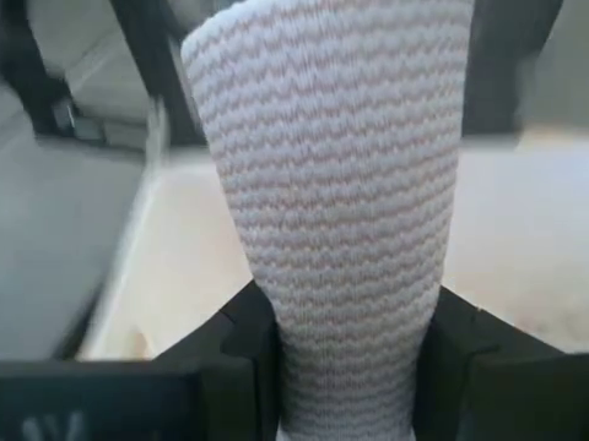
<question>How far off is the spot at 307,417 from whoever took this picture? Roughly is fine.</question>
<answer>~8 centimeters</answer>
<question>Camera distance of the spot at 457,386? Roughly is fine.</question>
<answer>~7 centimeters</answer>
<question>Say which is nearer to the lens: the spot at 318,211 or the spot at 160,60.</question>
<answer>the spot at 318,211</answer>
